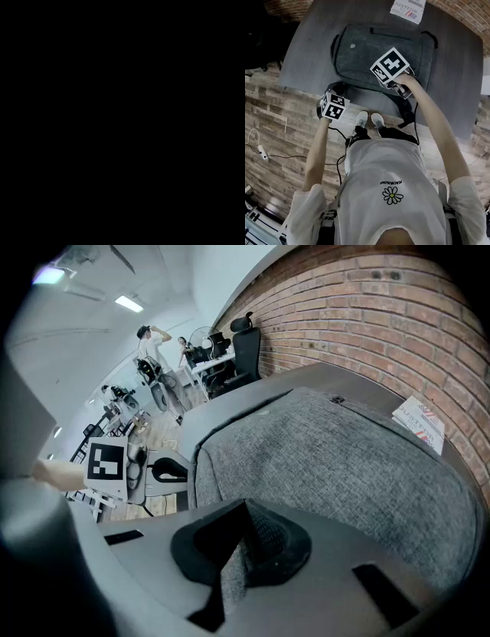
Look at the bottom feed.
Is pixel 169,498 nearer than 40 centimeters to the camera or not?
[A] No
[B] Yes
A
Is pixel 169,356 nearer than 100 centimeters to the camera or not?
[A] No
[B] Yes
A
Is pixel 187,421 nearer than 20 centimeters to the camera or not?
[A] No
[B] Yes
A
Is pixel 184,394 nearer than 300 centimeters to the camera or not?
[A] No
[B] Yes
B
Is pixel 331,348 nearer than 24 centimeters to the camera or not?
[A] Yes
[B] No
B
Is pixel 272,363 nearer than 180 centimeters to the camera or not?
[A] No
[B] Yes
B
